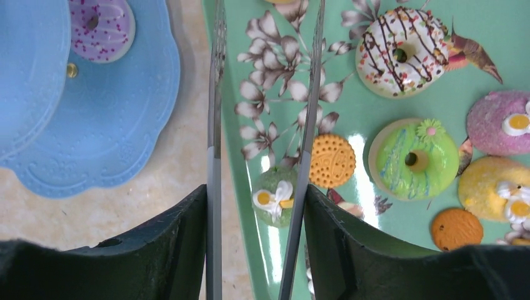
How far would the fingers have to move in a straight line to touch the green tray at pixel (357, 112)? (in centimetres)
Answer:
about 14.2 cm
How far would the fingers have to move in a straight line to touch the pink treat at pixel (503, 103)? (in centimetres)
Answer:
about 20.7 cm
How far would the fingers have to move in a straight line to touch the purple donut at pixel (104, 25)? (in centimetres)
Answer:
about 21.2 cm
